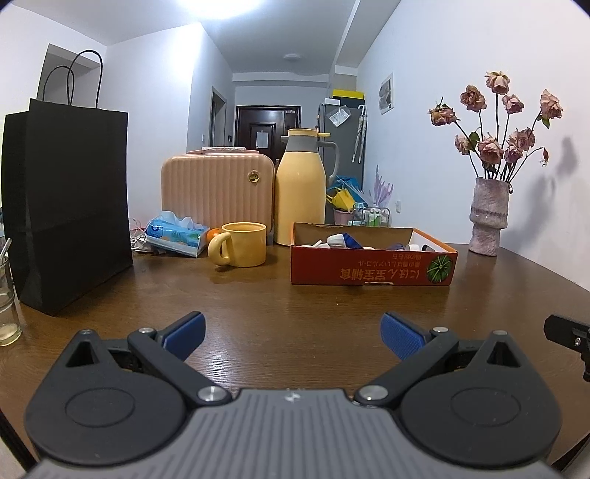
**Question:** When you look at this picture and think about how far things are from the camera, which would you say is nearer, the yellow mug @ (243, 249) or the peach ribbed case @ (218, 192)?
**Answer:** The yellow mug.

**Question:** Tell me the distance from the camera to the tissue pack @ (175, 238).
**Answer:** 58.5 cm.

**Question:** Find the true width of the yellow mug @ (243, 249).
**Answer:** 12.1 cm.

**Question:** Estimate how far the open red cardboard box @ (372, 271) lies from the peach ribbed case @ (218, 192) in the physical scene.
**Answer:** 43.3 cm.

